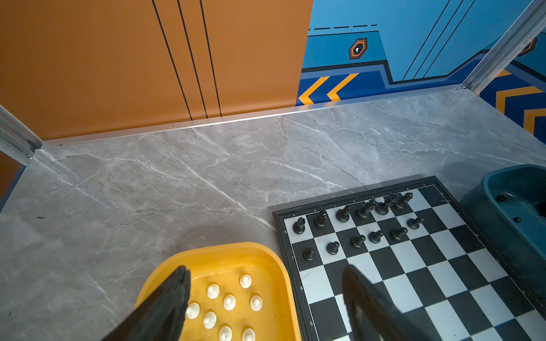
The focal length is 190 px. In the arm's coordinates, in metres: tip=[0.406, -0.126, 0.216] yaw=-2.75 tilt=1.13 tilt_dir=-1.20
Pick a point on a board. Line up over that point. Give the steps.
Board: pixel (436, 272)
Where the gripper would land: (257, 309)
Error right in the image ≈ 0.246 m
Error up in the image ≈ 0.036 m
Image right, in the arm's axes = (cos(yaw), sin(yaw)) = (cos(-2.75), sin(-2.75)) = (-0.924, -0.382)
Image up, in the arm's axes = (-sin(yaw), cos(yaw)) = (0.382, -0.924)
Move = error right * image right + error up * image up = 0.246 * (-0.924, -0.382) + 0.036 * (0.382, -0.924) = (-0.214, -0.127) m
Target = tip + move = (0.406, -0.126) + (-0.214, -0.127) = (0.192, -0.253) m
Length of the move = sqrt((-0.214)^2 + (-0.127)^2) = 0.249 m
Lined up to begin with (within 0.02 m)? 0.249 >= 0.02, so no
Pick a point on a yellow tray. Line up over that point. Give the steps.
Yellow tray: pixel (217, 264)
Where the gripper would land: (257, 309)
Error right in the image ≈ -0.057 m
Error up in the image ≈ 0.046 m
Image right, in the arm's axes = (cos(yaw), sin(yaw)) = (cos(-2.75), sin(-2.75)) = (-0.924, -0.382)
Image up, in the arm's axes = (-sin(yaw), cos(yaw)) = (0.382, -0.924)
Move = error right * image right + error up * image up = -0.057 * (-0.924, -0.382) + 0.046 * (0.382, -0.924) = (0.070, -0.021) m
Target = tip + move = (0.406, -0.126) + (0.070, -0.021) = (0.476, -0.147) m
Length of the move = sqrt(0.070^2 + (-0.021)^2) = 0.073 m
Lined up to begin with (within 0.02 m)? 0.073 >= 0.02, so no
